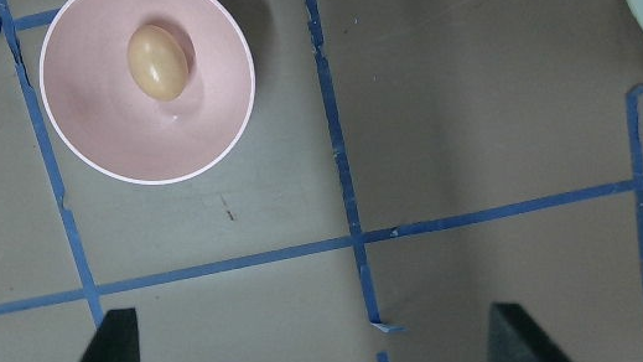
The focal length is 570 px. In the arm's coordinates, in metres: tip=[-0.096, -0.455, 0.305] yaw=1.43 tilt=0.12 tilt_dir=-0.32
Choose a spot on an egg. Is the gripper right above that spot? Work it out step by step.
Egg: at (155, 56)
Where the gripper would land: (287, 101)
Error right in the picture ~ -0.099 m
Error up in the picture ~ 0.042 m
Picture right, in the arm's axes = (cos(yaw), sin(yaw)) = (cos(1.43), sin(1.43)) = (0.140, 0.990)
Picture up, in the arm's axes = (-sin(yaw), cos(yaw)) = (-0.990, 0.140)
Move = error right * picture right + error up * picture up = -0.099 * (0.140, 0.990) + 0.042 * (-0.990, 0.140) = (-0.055, -0.092) m
New position = tip + move = (-0.096, -0.455) + (-0.055, -0.092) = (-0.151, -0.547) m
Length of the move = sqrt((-0.055)**2 + (-0.092)**2) = 0.107 m
Lined up (within 0.02 m)? 0.107 >= 0.02, so no
